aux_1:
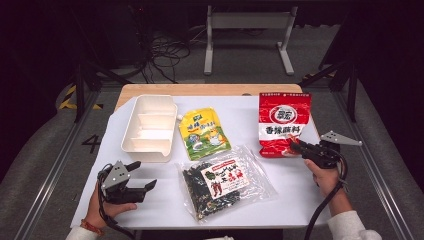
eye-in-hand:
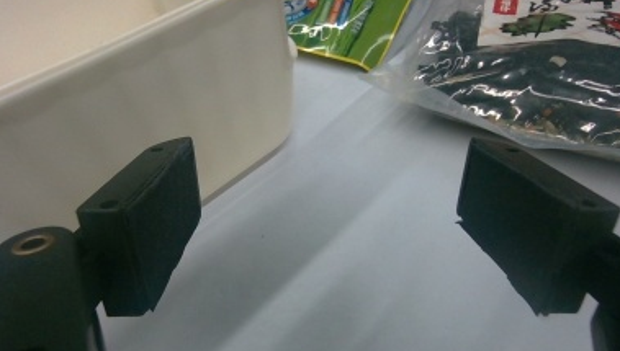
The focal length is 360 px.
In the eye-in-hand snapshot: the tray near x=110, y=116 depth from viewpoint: 107 millimeters
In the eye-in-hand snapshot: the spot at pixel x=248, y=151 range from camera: 167 millimeters
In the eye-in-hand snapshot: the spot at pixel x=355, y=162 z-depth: 184 millimeters
